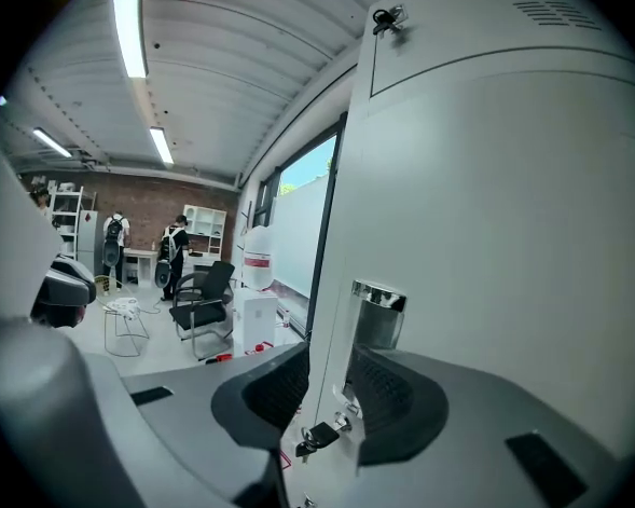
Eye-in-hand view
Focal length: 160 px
Input: What margin of depth does pixel (257, 196) have over the handle near (376, 311), in m? Roughly is fine.
Output: 3.39
Input: What margin of depth does pixel (211, 344) have over pixel (374, 205), in m? Roughly is fine.
Output: 1.54
Input: What margin of depth does pixel (359, 178) have over pixel (368, 287), in m? Roughly is fine.
Output: 0.02
Input: What margin of depth does pixel (254, 139) have over pixel (358, 328), in m? Roughly is fine.
Output: 2.25
